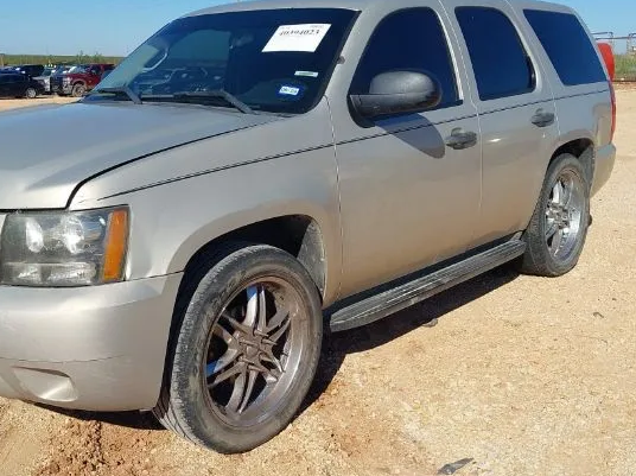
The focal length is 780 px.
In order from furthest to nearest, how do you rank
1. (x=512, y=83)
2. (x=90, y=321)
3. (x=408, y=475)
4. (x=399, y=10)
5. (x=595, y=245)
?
(x=595, y=245)
(x=512, y=83)
(x=399, y=10)
(x=408, y=475)
(x=90, y=321)

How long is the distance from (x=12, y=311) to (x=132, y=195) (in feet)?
1.92

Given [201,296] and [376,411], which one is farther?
[376,411]

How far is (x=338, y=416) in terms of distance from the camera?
12.1 ft

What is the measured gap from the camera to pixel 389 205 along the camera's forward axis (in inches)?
150

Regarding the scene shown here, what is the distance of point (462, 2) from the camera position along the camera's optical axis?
474cm

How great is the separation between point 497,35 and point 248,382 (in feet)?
9.39

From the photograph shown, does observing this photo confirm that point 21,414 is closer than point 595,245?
Yes

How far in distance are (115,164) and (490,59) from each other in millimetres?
2776

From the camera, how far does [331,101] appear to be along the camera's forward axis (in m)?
3.59

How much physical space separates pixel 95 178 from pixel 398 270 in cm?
186

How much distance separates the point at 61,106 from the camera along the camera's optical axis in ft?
13.6

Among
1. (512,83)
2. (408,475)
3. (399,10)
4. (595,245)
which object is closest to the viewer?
(408,475)

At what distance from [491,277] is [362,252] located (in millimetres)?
2382

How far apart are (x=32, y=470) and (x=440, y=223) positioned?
235 cm

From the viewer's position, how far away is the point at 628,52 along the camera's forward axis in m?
36.5

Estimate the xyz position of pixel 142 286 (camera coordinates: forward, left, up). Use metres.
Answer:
(2.78, 0.63, -0.18)

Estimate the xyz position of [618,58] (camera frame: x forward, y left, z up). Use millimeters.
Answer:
(36658, -13746, 8230)

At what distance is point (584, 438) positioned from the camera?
3517 millimetres

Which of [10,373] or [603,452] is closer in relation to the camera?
[10,373]

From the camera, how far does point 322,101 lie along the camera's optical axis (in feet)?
11.7

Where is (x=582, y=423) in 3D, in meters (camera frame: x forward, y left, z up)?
(3.66, -1.20, -0.84)

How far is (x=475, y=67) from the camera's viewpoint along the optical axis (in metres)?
4.60
